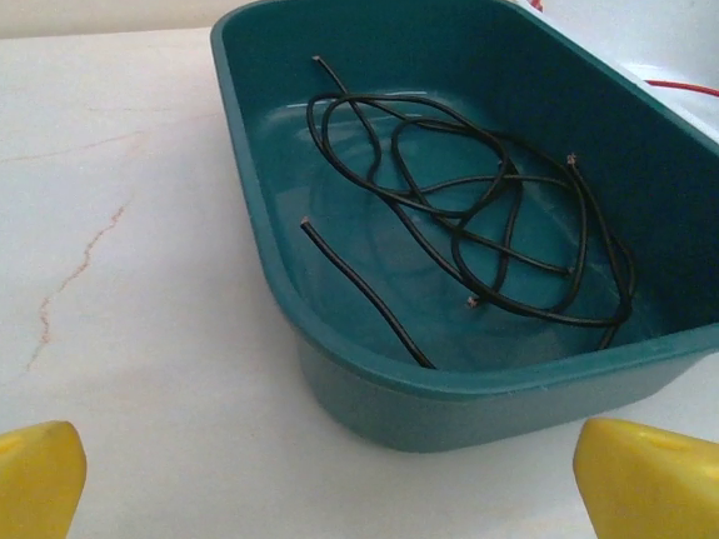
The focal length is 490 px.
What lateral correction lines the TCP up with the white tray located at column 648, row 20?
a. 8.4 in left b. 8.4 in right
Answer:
b
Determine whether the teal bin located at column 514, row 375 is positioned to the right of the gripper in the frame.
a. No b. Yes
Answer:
b
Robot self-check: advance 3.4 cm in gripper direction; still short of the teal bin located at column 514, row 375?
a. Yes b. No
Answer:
b
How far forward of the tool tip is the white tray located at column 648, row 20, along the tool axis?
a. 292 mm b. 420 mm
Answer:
a
